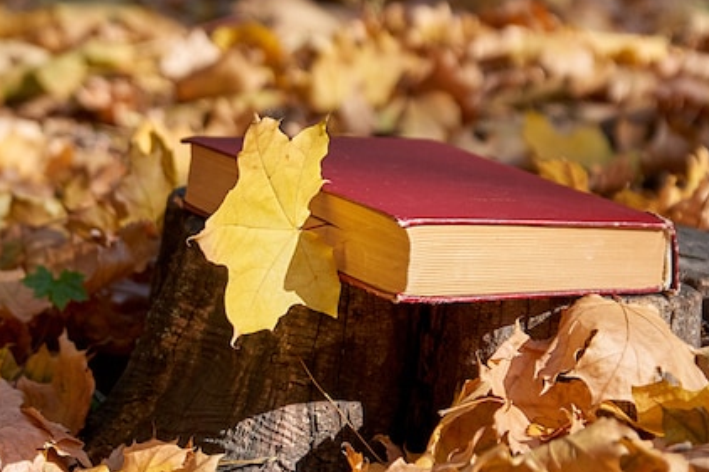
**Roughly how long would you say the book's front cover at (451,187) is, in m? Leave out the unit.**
0.229

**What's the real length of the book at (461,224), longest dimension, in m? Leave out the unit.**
0.227

